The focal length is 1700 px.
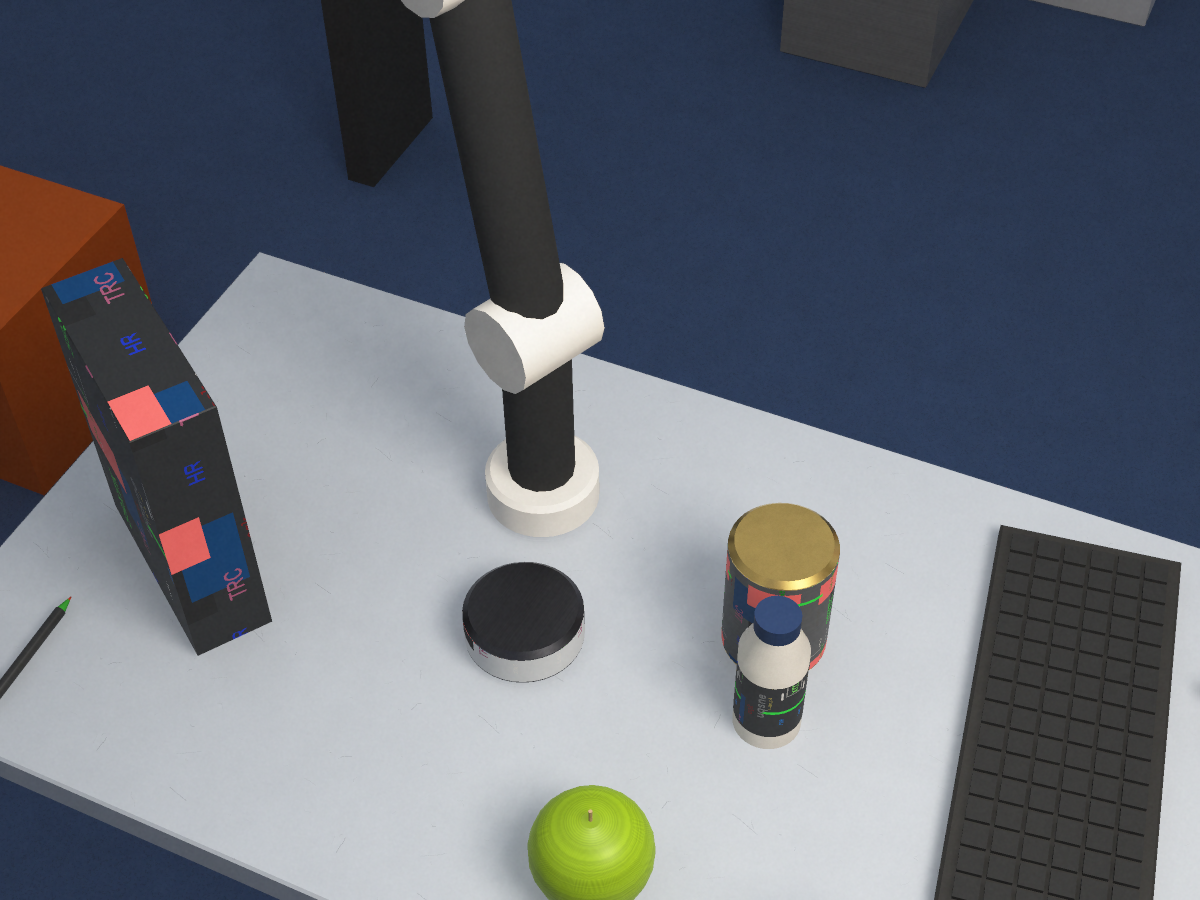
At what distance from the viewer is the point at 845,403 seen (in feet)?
7.350

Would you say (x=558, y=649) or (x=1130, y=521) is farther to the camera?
(x=1130, y=521)

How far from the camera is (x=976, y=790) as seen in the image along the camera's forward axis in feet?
3.620

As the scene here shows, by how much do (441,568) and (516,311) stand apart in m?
0.226

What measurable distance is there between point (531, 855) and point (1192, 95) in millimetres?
2067

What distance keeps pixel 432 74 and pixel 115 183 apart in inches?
20.93

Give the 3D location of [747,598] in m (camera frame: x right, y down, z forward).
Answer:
(0.097, 0.098, 1.124)

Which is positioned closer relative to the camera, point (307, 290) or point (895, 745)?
point (895, 745)

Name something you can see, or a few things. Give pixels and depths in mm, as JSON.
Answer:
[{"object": "can", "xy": [780, 567], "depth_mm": 1110}, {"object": "bottle", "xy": [771, 675], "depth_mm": 1083}]

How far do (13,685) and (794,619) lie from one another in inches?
21.50

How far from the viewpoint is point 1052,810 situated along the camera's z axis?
43.03 inches

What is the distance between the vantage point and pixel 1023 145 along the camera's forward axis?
8.526 feet

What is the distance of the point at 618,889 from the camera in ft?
3.359

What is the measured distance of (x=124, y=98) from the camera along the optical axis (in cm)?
270.2

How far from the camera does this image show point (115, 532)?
4.192 feet

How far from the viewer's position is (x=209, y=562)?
114.3cm

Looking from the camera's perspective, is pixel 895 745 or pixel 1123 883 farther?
pixel 895 745

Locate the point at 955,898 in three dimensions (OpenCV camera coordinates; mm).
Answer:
(220, 278, 1055)
